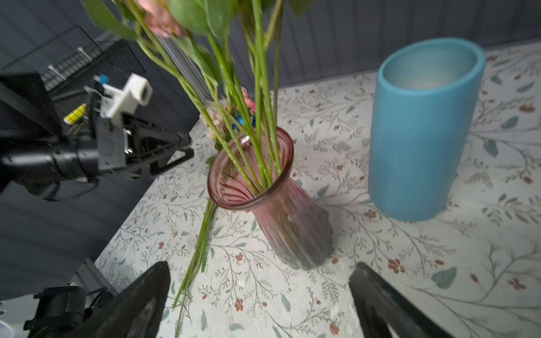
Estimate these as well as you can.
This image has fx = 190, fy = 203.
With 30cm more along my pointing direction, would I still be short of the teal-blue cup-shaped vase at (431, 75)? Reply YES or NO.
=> NO
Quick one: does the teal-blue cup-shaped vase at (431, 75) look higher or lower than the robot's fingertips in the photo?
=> The teal-blue cup-shaped vase at (431, 75) is higher in the photo.
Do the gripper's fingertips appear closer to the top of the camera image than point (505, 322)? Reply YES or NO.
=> YES.
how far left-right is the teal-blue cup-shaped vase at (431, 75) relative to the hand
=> Roughly 17.1cm right.
